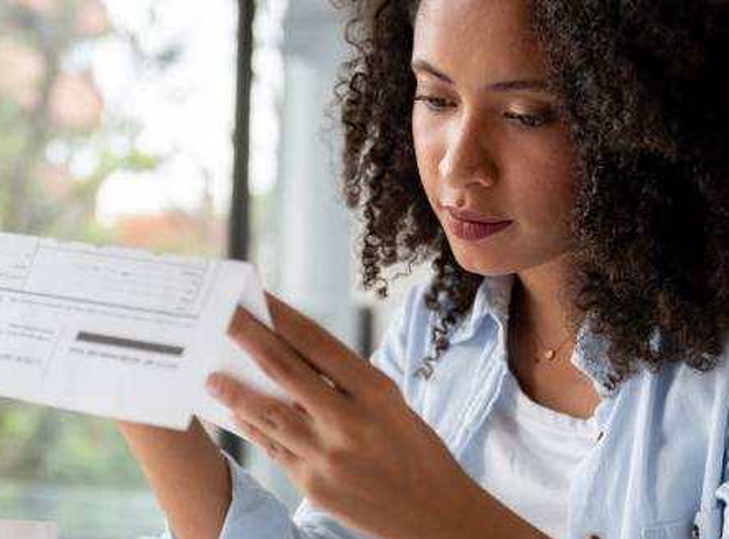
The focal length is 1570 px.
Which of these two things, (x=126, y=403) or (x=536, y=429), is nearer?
(x=126, y=403)

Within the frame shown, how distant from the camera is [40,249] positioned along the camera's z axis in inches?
38.3

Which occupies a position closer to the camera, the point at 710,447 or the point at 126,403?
the point at 126,403

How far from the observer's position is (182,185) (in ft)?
18.6

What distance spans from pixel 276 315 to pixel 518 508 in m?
0.58

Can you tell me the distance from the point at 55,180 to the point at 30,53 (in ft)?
1.55

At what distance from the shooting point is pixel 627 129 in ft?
4.33

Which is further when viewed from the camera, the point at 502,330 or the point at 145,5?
the point at 145,5

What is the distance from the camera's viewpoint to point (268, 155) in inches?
184

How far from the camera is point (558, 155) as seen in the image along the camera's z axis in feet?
4.45

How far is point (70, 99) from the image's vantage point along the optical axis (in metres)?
5.76

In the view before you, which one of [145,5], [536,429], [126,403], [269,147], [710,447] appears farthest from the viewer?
[145,5]

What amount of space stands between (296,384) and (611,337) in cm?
51

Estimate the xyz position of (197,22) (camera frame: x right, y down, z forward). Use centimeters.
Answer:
(-60, -89, 561)

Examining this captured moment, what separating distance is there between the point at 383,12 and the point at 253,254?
2.81 m

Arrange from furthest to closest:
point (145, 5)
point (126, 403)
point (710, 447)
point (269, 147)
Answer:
1. point (145, 5)
2. point (269, 147)
3. point (710, 447)
4. point (126, 403)

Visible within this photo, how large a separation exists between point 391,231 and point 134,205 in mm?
4059

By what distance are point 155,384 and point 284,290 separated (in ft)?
11.9

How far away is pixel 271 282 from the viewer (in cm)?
463

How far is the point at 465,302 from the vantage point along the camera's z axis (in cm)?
164

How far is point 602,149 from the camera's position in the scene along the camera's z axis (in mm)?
1346

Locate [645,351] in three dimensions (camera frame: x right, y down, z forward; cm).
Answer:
(24, 7, 134)

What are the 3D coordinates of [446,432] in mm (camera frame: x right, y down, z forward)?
(81, 161, 1550)
